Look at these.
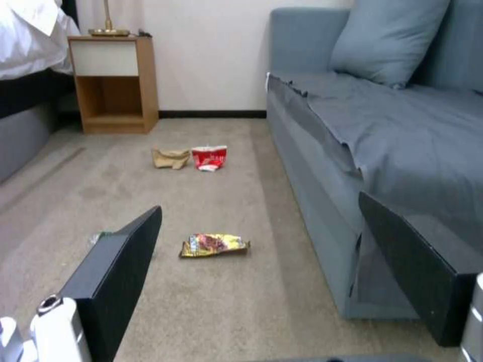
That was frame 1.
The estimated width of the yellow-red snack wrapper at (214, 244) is 5.9cm.
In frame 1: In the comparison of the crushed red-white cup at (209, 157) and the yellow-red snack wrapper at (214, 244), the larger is the yellow-red snack wrapper.
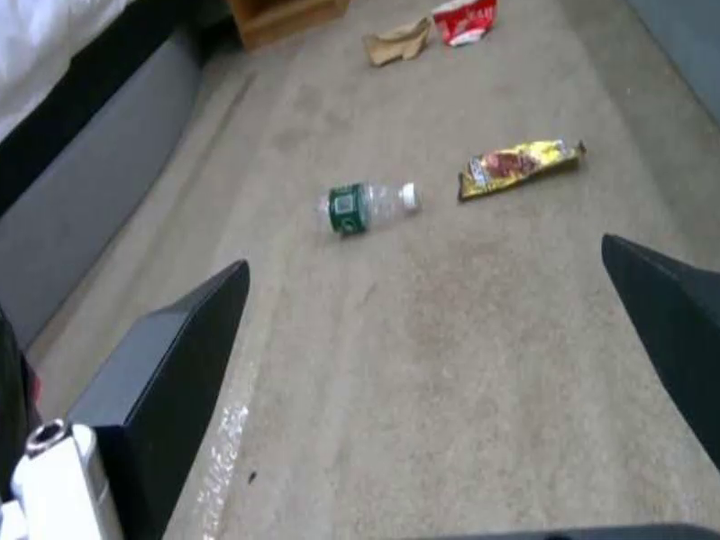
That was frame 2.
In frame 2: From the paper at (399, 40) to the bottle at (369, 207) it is 55.2cm.
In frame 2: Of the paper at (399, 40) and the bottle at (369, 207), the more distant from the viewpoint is the paper.
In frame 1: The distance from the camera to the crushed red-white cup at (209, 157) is 117.3cm.
